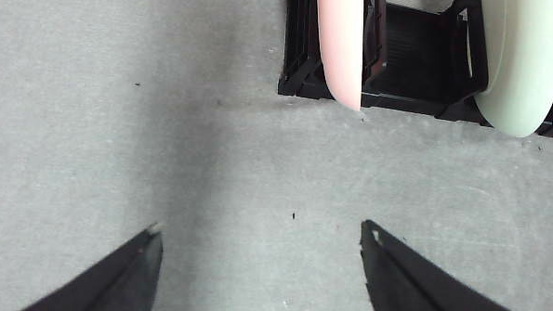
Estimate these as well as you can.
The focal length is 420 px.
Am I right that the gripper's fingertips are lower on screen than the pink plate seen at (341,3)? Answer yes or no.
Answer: Yes.
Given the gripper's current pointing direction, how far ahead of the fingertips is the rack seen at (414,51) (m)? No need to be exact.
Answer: 0.35 m.
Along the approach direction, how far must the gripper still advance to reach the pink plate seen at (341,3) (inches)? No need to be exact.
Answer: 6 in.
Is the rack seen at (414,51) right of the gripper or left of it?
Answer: Right.
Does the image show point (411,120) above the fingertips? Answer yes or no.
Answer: Yes.
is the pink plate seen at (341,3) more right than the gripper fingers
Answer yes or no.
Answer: Yes.
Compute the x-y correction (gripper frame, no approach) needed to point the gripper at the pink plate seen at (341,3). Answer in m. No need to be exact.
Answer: Right: 0.05 m / up: 0.06 m.
